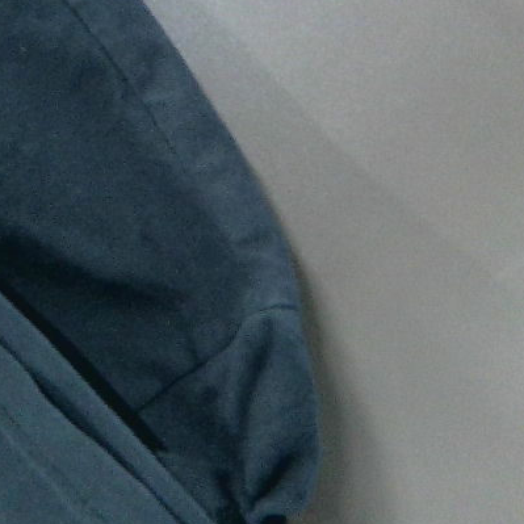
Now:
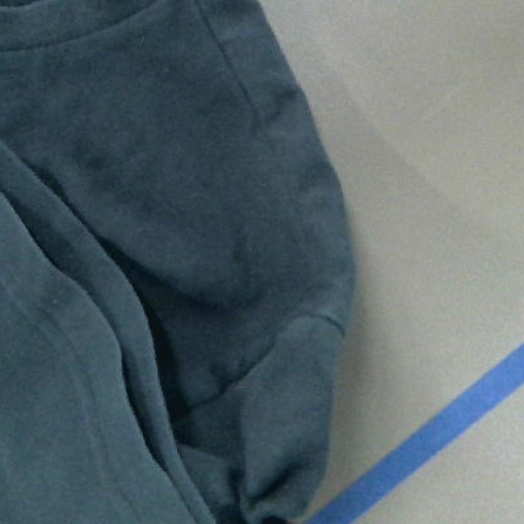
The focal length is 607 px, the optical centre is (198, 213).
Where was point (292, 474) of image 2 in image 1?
moved
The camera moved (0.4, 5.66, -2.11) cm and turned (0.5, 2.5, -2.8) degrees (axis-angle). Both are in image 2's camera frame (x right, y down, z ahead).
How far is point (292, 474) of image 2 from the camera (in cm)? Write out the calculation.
In image 1: it moved, so can't triangulate
Depth by eye: about 17.4 cm
